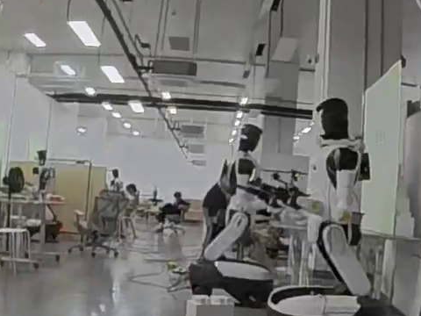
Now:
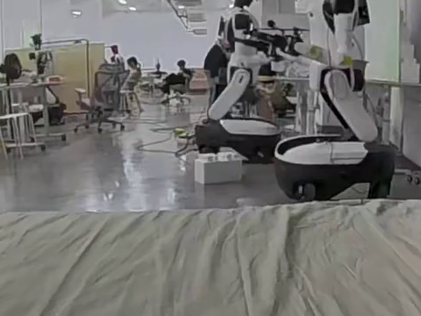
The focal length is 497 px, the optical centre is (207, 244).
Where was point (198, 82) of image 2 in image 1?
[193, 213]
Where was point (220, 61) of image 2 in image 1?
[220, 201]
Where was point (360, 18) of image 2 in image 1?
[362, 175]
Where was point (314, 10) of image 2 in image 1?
[317, 162]
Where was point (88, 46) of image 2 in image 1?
[90, 168]
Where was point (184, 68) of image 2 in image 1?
[181, 199]
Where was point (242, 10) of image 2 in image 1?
[246, 155]
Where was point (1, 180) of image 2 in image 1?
out of view
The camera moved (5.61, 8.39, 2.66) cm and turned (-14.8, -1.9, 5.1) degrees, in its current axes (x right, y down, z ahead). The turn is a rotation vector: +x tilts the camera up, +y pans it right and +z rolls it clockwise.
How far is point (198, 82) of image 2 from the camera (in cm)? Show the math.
Same point in image 1: (193, 213)
Lens distortion: too large to triangulate
Depth by eye ≈ 678.0 cm
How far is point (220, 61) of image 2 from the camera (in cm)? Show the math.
Same point in image 1: (220, 201)
Lens distortion: too large to triangulate
Depth by eye ≈ 472.1 cm
